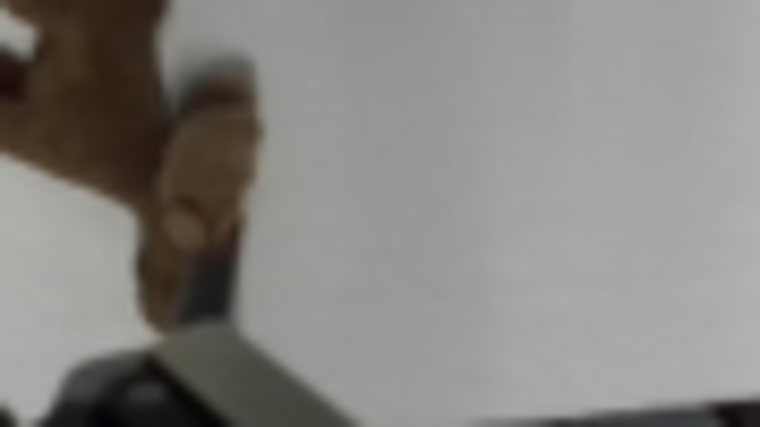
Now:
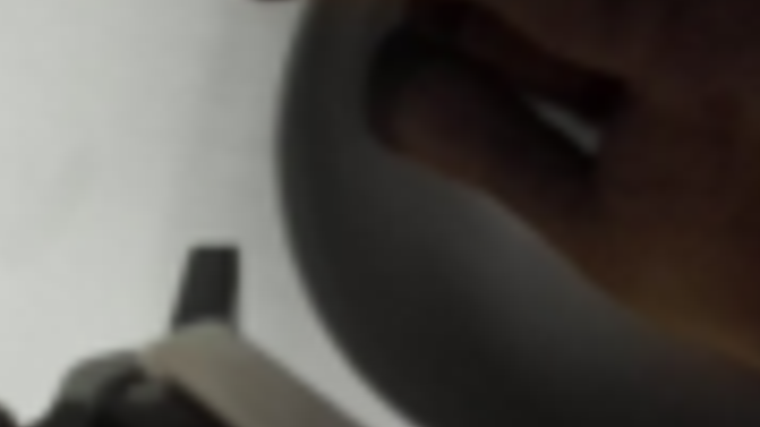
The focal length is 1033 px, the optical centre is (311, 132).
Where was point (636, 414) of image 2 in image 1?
out of view
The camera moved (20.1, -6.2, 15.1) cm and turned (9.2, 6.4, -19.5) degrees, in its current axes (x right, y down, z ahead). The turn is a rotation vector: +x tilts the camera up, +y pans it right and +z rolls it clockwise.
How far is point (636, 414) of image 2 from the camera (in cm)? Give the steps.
Match in image 1: out of view, so can't triangulate
Estimated depth: about 25.9 cm
